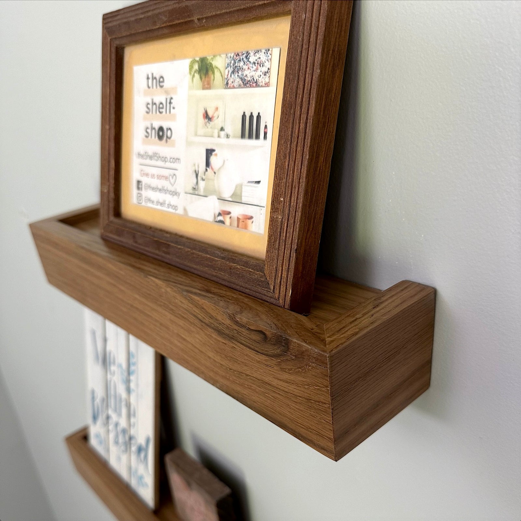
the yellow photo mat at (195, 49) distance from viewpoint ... 0.425 meters
